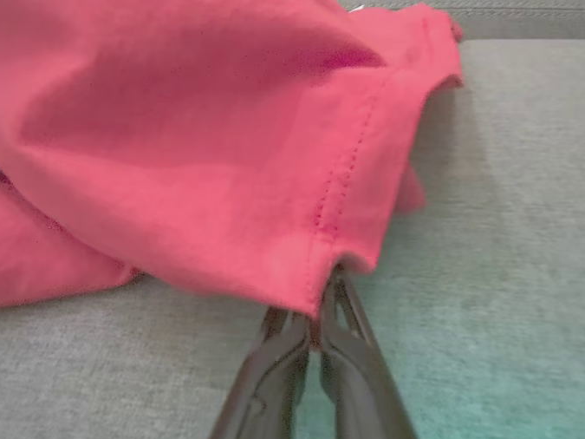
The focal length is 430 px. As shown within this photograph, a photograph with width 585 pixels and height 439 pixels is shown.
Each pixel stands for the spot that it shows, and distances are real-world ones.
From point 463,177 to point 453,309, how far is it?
0.055 m

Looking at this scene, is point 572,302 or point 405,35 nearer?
point 572,302

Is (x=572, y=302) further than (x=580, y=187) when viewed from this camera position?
No

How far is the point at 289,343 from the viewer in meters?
0.078

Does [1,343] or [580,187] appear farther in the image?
[580,187]

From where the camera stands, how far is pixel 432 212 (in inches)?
5.35

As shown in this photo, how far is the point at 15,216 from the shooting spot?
13.0 cm

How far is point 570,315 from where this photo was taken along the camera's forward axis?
4.19 inches

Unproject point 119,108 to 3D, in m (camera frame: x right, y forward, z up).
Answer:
(-0.045, 0.114, 0.029)

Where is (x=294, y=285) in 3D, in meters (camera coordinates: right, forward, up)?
(0.000, 0.093, -0.014)

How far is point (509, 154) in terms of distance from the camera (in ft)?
0.506

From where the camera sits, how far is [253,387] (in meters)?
0.068

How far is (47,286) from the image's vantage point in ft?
0.411

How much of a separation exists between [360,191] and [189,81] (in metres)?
0.055

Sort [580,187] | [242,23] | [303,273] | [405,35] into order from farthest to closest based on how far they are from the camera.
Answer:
[405,35] > [580,187] > [242,23] > [303,273]

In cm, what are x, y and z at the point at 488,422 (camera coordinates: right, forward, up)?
(4.4, 9.1, -4.6)

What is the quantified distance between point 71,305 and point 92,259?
0.048 feet

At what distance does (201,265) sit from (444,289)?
0.066 metres

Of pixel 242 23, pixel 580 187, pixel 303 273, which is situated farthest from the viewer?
pixel 580 187

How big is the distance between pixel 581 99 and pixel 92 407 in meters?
0.216

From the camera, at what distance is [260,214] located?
10.8 cm

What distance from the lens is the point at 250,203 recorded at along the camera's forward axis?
11.0 cm
